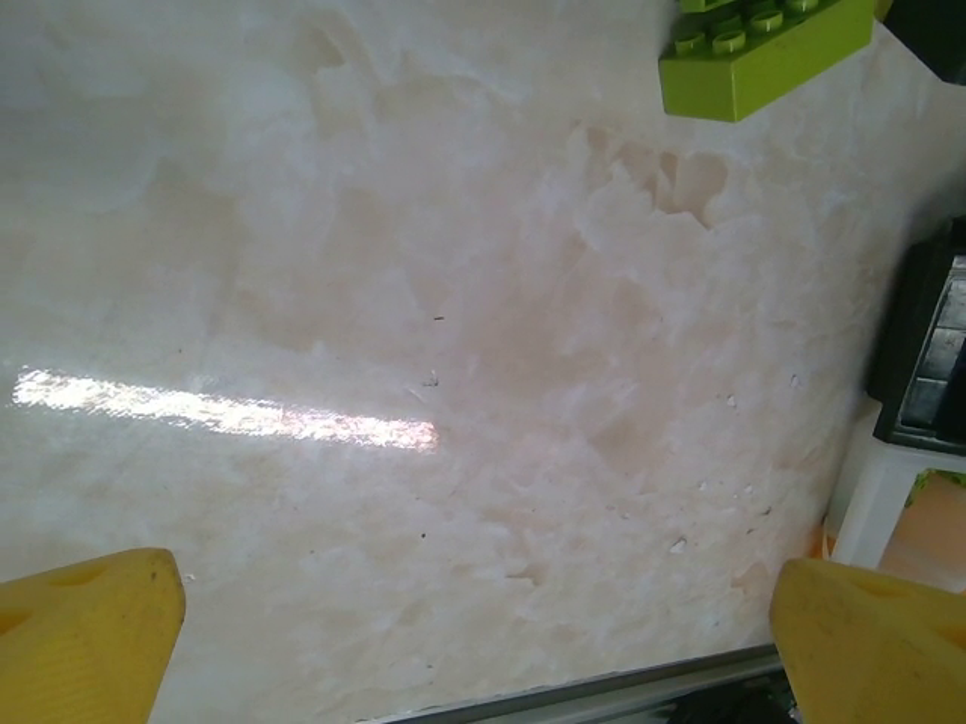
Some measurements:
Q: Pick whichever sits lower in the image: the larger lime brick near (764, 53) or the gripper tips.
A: the gripper tips
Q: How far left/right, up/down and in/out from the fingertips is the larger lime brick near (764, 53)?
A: 8.8 cm to the right; 7.9 cm up; 13.7 cm forward
